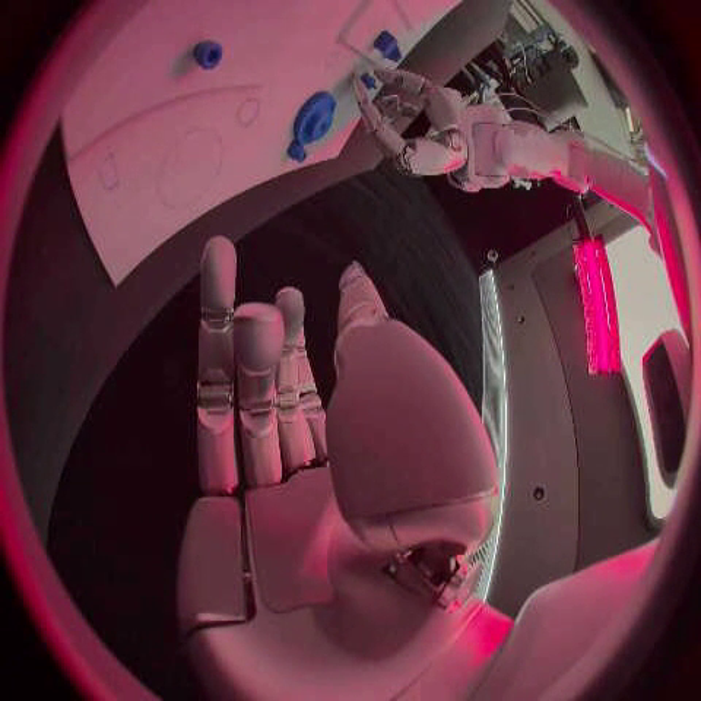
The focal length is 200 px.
1. What's the depth of the spot at pixel <259, 216> in this frame?
A. 0.17 m B. 0.28 m
B
2. Looking at this photo, what's the depth of the spot at pixel <488, 243>?
A. 2.22 m B. 1.19 m
A
3. Is the camera more than 0.8 m away from the spot at pixel <468, 316>?
A. No B. Yes
B
4. ok so the spot at pixel <492, 408> and the spot at pixel <208, 170>, which one is further away from the camera in this shot
A. the spot at pixel <208, 170> B. the spot at pixel <492, 408>
B
